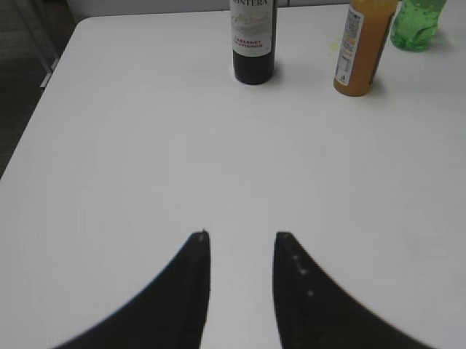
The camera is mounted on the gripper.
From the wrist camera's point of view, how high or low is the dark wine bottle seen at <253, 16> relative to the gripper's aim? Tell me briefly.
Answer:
It's 8.8 cm up.
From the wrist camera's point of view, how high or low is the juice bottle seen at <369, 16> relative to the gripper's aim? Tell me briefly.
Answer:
It's 8.6 cm up.
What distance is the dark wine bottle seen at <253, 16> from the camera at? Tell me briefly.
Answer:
Its depth is about 43.5 cm.
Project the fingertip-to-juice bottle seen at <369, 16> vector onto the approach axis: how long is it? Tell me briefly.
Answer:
About 34.1 cm.
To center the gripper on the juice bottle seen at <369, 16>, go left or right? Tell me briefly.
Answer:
Right.
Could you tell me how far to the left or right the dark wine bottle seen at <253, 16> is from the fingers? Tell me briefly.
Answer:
Should be 1.7 cm to the right.
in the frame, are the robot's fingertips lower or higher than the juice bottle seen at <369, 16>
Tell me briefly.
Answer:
The robot's fingertips are lower in the frame.
